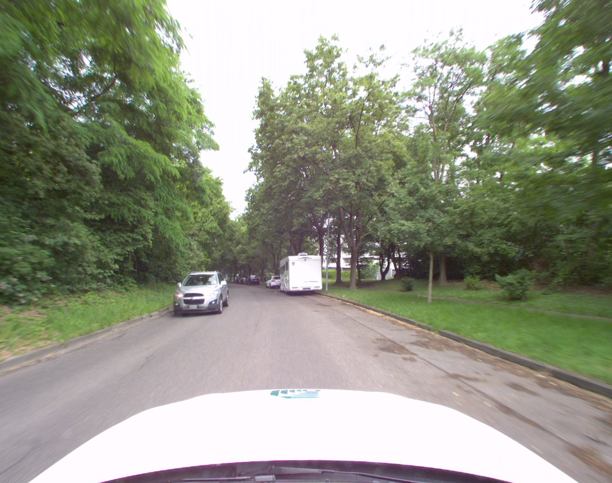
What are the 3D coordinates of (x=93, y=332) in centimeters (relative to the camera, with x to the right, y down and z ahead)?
(-539, 227, 736)

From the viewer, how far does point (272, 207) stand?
70.0ft

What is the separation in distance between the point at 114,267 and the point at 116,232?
7.07 feet

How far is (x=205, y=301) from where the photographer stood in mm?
11873

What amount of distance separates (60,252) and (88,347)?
4667mm

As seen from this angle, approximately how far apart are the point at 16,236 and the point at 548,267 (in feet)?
78.0

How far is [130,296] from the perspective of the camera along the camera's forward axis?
13.2 metres

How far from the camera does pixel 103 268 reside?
11.4 meters

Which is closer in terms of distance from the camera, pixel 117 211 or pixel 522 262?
pixel 117 211

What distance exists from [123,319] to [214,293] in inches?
141

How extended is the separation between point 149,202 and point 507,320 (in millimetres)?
13927

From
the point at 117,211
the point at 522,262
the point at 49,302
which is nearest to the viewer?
the point at 49,302

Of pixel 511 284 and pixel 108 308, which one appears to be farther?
pixel 511 284

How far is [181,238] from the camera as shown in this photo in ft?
51.0

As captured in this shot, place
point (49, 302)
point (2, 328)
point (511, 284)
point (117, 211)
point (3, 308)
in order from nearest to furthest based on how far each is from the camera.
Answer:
point (2, 328) → point (3, 308) → point (49, 302) → point (117, 211) → point (511, 284)

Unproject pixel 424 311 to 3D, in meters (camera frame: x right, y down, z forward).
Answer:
(3.67, 2.17, 9.68)

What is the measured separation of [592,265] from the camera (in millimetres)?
16354

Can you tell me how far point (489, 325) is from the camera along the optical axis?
7.29 m

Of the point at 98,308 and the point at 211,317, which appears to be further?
the point at 211,317

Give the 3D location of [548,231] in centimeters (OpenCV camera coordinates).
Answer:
(1378, -46, 1859)

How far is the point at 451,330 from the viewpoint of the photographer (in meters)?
7.30

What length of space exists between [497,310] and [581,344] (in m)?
4.51

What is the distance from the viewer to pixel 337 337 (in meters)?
7.24
